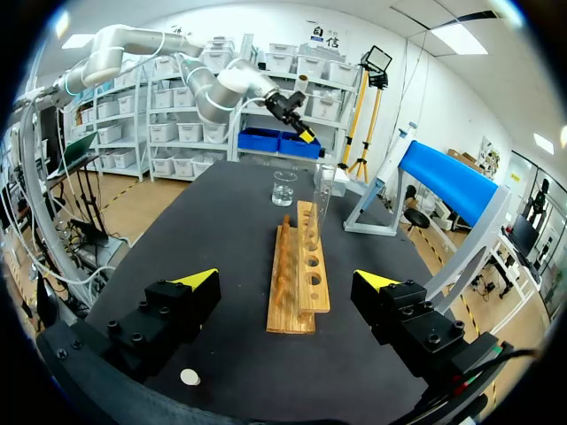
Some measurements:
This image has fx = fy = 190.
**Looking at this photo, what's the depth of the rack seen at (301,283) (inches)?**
8.2 inches

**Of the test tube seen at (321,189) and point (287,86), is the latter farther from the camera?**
Yes

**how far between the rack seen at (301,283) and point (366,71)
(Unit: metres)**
1.952 metres

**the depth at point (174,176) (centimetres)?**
200.8 centimetres

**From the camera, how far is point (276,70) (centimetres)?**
151.6 centimetres

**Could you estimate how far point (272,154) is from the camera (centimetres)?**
190.1 centimetres

